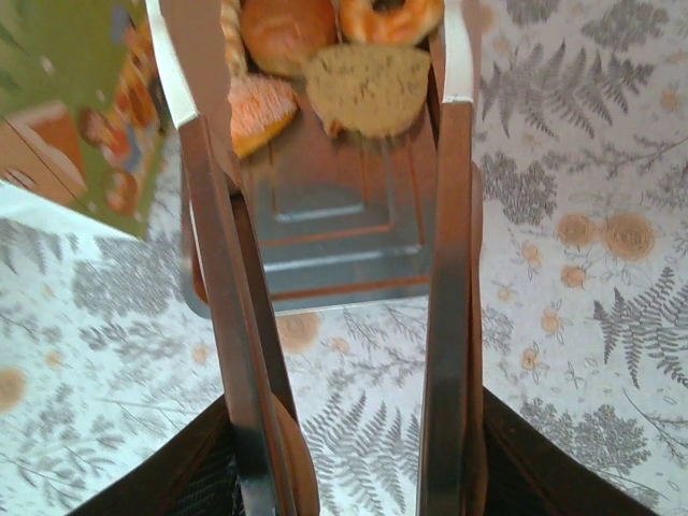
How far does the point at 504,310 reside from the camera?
34.3 cm

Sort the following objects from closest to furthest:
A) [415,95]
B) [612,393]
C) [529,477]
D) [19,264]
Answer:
1. [529,477]
2. [612,393]
3. [415,95]
4. [19,264]

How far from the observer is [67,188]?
0.311m

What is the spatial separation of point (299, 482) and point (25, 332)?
429 mm

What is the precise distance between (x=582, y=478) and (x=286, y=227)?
34.2 centimetres

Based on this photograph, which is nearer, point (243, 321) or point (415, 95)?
point (243, 321)

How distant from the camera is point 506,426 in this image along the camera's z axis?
2.98 inches

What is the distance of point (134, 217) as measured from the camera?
1.269ft

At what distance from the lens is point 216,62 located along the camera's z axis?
0.368 ft

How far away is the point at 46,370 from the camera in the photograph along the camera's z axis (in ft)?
1.262

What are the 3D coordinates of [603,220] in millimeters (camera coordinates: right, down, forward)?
(216, -34, 347)

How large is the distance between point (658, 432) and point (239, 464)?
354 mm

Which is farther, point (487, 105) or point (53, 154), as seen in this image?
point (487, 105)

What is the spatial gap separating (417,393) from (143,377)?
0.241 metres

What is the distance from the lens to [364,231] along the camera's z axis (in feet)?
1.222

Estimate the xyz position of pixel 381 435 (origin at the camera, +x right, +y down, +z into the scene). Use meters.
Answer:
(0.028, 0.139, 0.334)

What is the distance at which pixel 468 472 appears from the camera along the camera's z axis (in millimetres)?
75
